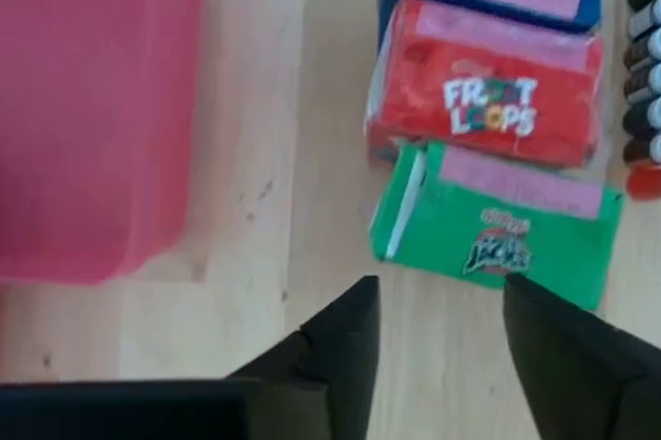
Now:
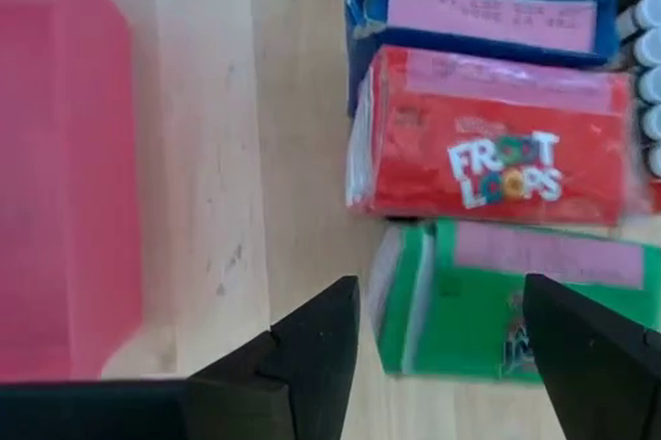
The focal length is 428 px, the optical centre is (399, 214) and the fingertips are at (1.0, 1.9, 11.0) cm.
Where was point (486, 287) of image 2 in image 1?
[464, 202]
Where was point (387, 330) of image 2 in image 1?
[379, 223]
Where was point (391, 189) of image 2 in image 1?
[394, 110]
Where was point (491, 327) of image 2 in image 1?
[463, 235]
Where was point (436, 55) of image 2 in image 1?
[445, 8]
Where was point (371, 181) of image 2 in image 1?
[381, 104]
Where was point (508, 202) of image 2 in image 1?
[488, 132]
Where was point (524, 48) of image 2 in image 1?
[519, 8]
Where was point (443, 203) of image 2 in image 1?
[434, 126]
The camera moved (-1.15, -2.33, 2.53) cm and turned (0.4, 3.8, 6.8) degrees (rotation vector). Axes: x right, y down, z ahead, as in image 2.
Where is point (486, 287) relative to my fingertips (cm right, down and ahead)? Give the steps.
In image 1: (464, 202)
Lens distortion: small
With the camera's turn undone = (464, 202) rotated by (-0.4, -3.8, -6.8) degrees = (434, 199)
Disparity in y = 199 - 287 = -88 px
Pixels from centre = 199 - 214 = -15 px
Depth = (focal length · move down - pixels from centre · move ahead) / disparity = (428 · (-2.33) - (-15) · 2.53) / (-88) = (-997.24 - (-37.95)) / (-88) = -959.29 / (-88) = 10.9 cm
Right of the camera = (x - centre x) · depth / focal length = (486 - 399) · 10.9 / 428 = 2.2 cm
Down from the camera = (y - centre y) · depth / focal length = (287 - 214) · 10.9 / 428 = 1.9 cm
From the fingertips = (right, down, depth) - fingertips = (2.2, 1.9, 10.9) - (1.0, 1.9, 11.0) = (1.2, 0.0, -0.1) cm
Between the fingers? yes
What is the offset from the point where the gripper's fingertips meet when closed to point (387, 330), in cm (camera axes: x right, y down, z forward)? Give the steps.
In image 1: (379, 223)
Lens distortion: small
With the camera's turn undone = (379, 223) rotated by (-0.4, -3.8, -6.8) degrees = (352, 230)
Disparity in y = 230 - 330 = -100 px
Pixels from centre = 230 - 214 = 16 px
Depth = (focal length · move down - pixels from centre · move ahead) / disparity = (428 · (-2.33) - 16 · 2.53) / (-100) = (-997.24 - 40.48) / (-100) = -1037.72 / (-100) = 10.4 cm
Right of the camera = (x - centre x) · depth / focal length = (387 - 399) · 10.4 / 428 = -0.3 cm
Down from the camera = (y - centre y) · depth / focal length = (330 - 214) · 10.4 / 428 = 2.8 cm
From the fingertips = (right, down, depth) - fingertips = (-0.3, 2.8, 10.4) - (1.0, 1.9, 11.0) = (-1.3, 0.9, -0.6) cm
Between the fingers? yes
